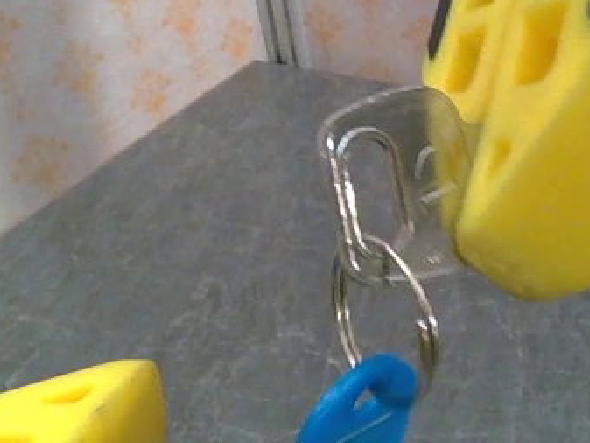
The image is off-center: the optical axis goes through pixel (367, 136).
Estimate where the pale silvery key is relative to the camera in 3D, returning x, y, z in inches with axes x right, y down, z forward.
(0.0, 0.2, 3.5)
